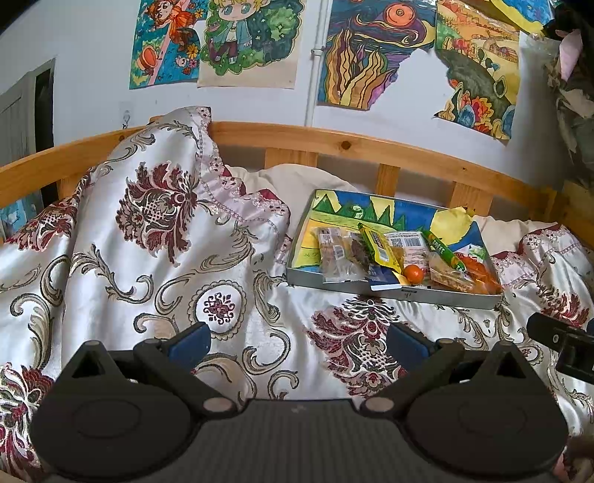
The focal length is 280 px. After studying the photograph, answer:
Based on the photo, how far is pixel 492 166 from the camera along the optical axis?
0.576 meters

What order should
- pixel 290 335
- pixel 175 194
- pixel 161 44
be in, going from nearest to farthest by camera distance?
1. pixel 290 335
2. pixel 175 194
3. pixel 161 44

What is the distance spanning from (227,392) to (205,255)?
21.2cm

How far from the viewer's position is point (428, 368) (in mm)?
75

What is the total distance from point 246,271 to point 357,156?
0.383 meters

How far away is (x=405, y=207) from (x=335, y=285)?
281mm

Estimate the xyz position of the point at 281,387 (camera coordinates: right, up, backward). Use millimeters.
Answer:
(-18, -130, -255)

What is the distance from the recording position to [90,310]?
19.0 cm

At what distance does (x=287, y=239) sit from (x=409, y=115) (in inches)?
17.13

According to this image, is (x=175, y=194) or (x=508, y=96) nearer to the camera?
(x=175, y=194)

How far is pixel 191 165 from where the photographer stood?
424 mm

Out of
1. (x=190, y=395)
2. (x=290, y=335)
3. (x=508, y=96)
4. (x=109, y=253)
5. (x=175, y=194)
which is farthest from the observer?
(x=508, y=96)

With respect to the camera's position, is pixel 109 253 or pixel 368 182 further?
pixel 368 182

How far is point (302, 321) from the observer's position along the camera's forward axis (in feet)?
1.131

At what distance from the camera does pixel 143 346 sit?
85 mm

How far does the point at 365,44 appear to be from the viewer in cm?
49.2

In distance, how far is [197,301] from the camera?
0.284 m

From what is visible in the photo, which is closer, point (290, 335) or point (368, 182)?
point (290, 335)

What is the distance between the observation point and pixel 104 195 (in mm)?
276

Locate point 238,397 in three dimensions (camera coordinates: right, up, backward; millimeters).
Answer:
(-57, -133, -234)

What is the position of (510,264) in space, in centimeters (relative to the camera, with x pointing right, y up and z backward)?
(42.6, -1.4, -43.4)

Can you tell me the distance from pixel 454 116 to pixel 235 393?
0.727m

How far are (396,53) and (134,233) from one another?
66.1cm
